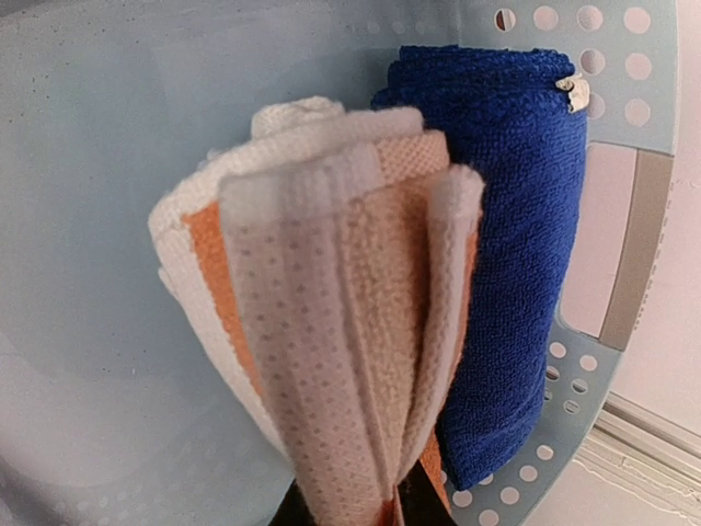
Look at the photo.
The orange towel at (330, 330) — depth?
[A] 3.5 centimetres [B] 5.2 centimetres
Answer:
[B]
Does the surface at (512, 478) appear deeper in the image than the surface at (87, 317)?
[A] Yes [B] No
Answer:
[A]
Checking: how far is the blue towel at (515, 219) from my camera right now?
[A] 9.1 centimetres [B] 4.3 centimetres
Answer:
[A]
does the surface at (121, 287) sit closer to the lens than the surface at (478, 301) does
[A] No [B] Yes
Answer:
[B]
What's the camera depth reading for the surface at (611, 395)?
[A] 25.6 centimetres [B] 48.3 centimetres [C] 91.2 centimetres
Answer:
[A]
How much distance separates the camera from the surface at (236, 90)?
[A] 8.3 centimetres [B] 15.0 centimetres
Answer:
[A]
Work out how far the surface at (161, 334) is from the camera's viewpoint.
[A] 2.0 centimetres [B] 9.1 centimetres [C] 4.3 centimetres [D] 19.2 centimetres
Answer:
[B]
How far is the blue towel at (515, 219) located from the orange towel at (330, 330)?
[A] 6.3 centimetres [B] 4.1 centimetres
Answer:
[A]
